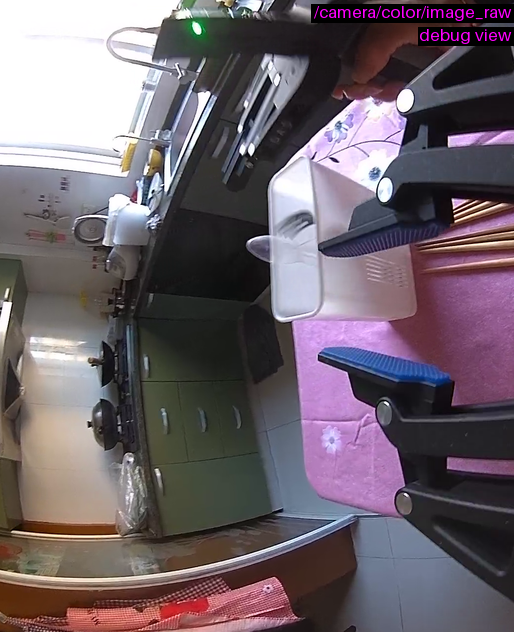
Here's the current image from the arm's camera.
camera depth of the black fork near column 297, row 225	0.3 meters
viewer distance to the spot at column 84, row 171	1.3 meters
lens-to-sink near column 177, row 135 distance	1.2 meters
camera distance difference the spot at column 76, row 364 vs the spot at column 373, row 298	1.6 meters
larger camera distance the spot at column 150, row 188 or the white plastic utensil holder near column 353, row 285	the spot at column 150, row 188
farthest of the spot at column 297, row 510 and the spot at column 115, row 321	the spot at column 115, row 321
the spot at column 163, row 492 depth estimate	1.3 meters
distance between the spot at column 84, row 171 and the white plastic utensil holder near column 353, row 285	1.7 meters
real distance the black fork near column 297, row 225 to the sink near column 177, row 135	1.2 meters
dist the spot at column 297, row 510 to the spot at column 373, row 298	1.7 meters
